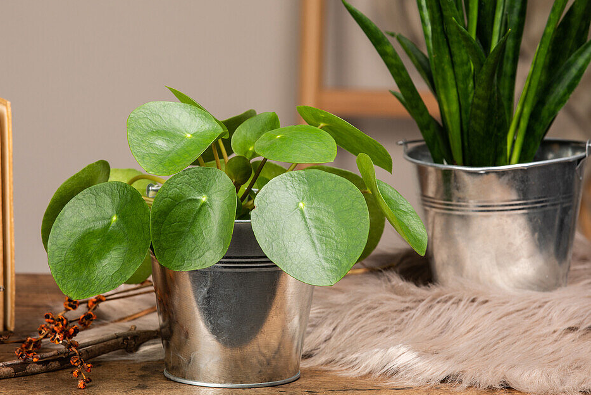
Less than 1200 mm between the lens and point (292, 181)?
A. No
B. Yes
B
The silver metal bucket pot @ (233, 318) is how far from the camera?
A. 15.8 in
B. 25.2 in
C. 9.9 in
B
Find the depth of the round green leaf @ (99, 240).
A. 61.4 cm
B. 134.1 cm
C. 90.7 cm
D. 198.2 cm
A
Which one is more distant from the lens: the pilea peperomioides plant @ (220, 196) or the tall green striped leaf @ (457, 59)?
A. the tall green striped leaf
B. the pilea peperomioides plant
A
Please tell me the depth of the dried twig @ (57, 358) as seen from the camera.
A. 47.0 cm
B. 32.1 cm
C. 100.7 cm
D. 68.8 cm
D
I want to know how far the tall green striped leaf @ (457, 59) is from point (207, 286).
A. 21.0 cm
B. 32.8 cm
B
